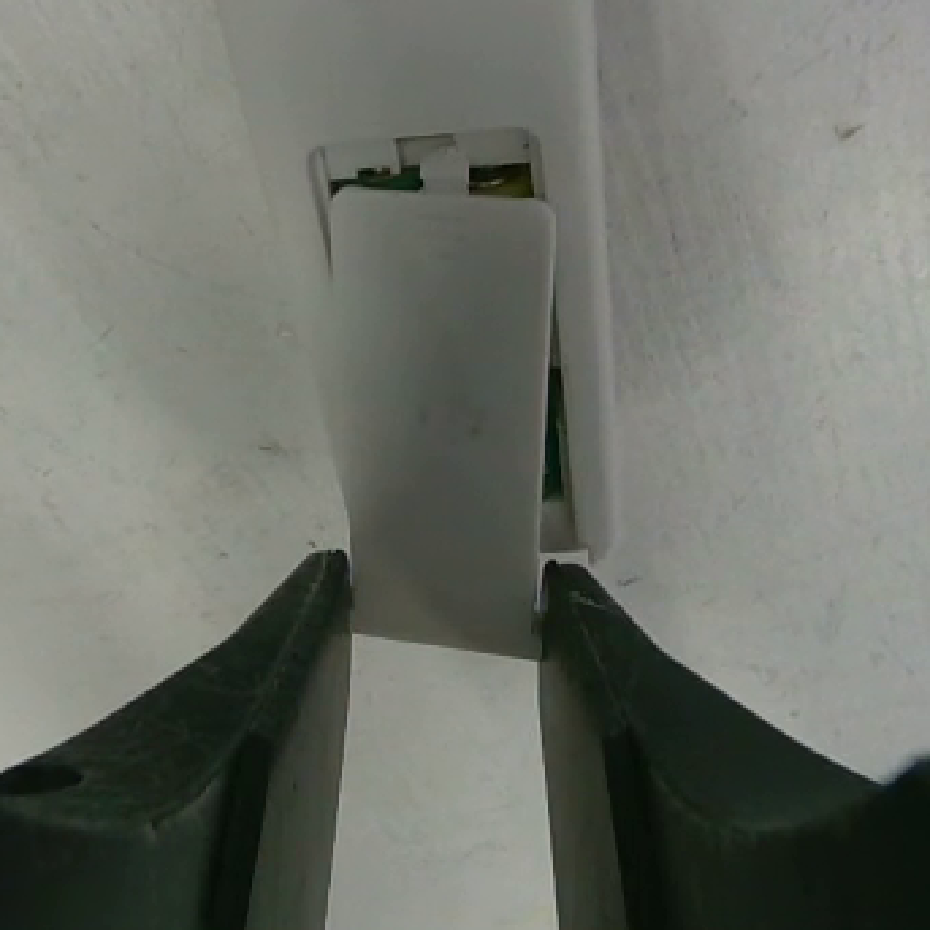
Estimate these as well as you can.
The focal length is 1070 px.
the white battery cover width (real): 2.6 centimeters.
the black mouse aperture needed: Can't see any black mouse.
